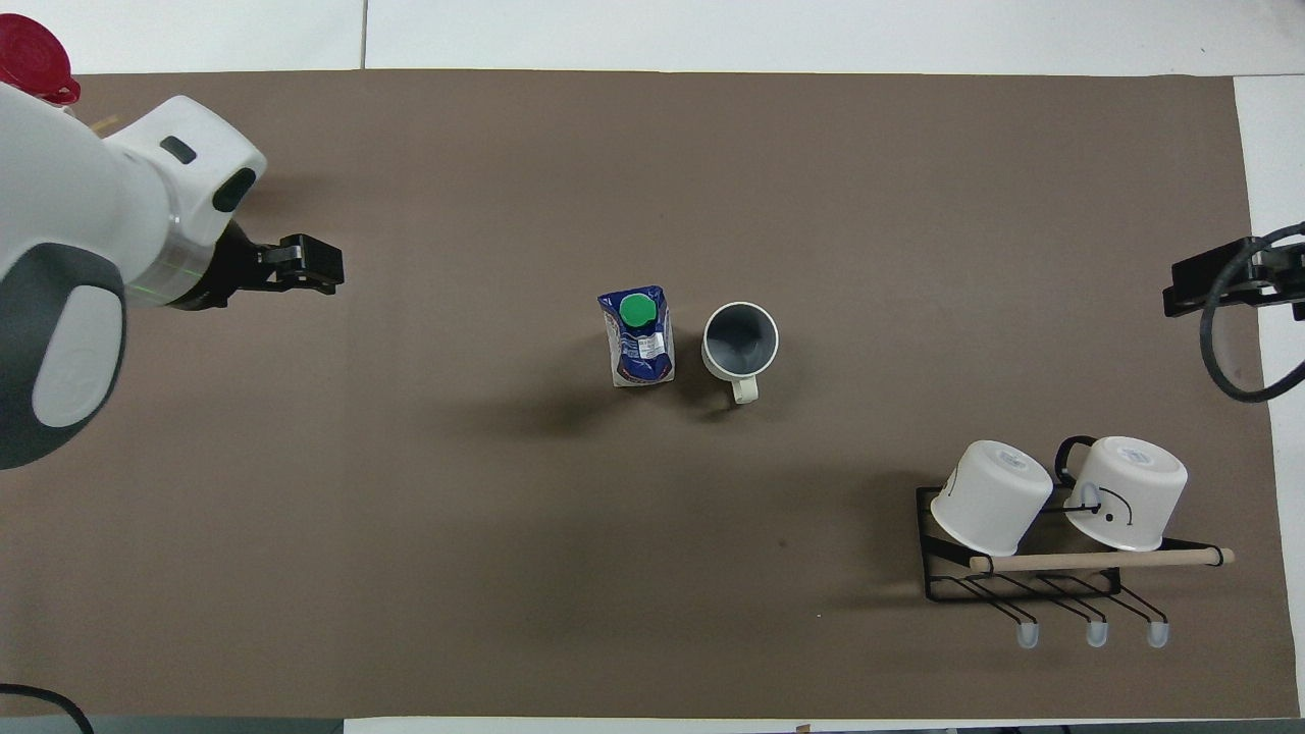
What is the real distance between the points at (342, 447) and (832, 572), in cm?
60.7
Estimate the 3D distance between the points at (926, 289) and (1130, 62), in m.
0.410
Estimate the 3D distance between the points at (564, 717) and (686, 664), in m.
0.155
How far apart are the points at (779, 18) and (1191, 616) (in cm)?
88.6
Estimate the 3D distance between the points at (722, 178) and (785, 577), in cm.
49.6
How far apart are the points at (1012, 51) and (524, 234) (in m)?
0.675
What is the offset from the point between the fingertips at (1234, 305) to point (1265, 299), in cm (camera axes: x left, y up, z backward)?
3.8, -0.2, 6.9
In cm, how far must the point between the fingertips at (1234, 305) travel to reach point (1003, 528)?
29.4
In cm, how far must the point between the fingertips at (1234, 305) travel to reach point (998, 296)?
36.6
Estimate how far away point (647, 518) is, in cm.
83.8
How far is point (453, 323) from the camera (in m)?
0.865
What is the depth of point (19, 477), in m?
0.843
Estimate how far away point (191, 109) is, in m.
0.418
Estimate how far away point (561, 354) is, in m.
0.855
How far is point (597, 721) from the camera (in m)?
0.811
